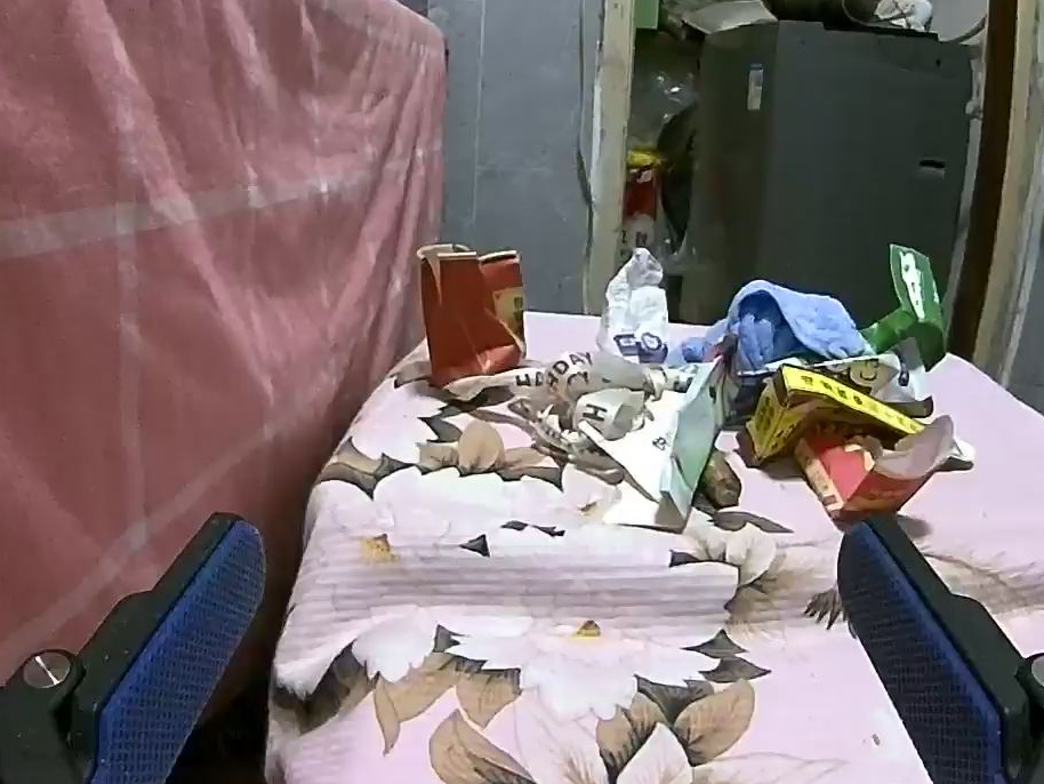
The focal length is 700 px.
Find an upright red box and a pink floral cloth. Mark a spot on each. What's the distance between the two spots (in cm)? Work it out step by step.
Upright red box: pixel (470, 314), depth ~ 38.8 cm
Pink floral cloth: pixel (576, 649), depth ~ 23.8 cm
Difference in the image plane ~ 13.5 cm
Depth difference = 38.8 - 23.8 = 15.0 cm
Distance = sqrt(difference in the image plane**2 + depth difference**2) = sqrt(13.5**2 + 15.0**2) = 20.2 cm
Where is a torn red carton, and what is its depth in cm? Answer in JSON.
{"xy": [867, 472], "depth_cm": 28.2}
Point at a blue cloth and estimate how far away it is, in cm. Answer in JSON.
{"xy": [793, 324], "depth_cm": 41.3}
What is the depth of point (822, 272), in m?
1.378
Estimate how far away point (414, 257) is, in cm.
66.6
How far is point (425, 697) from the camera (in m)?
0.201
